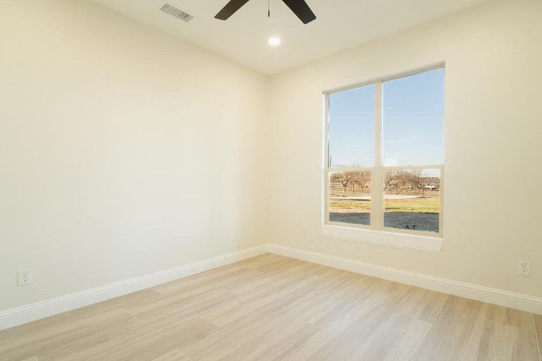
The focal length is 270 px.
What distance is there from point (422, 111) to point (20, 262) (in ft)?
13.7

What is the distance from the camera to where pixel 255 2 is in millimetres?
2610

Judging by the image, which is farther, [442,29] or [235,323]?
[442,29]

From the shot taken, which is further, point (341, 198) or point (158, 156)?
point (341, 198)

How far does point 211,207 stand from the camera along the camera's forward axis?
140 inches

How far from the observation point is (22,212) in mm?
2151

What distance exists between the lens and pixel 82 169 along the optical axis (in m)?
2.47

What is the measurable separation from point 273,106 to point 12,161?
3.27m

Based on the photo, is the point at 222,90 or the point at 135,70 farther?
the point at 222,90

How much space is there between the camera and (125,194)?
2.76 metres

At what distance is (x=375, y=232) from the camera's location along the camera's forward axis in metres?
3.30

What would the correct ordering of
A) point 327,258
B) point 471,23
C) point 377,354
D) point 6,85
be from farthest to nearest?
point 327,258 > point 471,23 > point 6,85 > point 377,354

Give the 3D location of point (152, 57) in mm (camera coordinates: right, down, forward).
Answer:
(-1318, -1368, 3001)

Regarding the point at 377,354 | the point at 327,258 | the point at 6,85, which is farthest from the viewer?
the point at 327,258

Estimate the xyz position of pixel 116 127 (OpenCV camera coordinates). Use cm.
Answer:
(-156, -54, 270)

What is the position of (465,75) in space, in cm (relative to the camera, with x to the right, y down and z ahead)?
(195, -105, 274)

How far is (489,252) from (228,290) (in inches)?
102

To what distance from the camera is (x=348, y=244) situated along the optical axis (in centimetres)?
352

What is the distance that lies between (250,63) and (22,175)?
3.01 metres

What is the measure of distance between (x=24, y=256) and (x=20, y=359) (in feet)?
2.66

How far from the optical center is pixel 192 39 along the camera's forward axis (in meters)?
3.29

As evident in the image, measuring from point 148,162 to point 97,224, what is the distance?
0.81m

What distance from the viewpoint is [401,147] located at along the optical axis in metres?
3.25
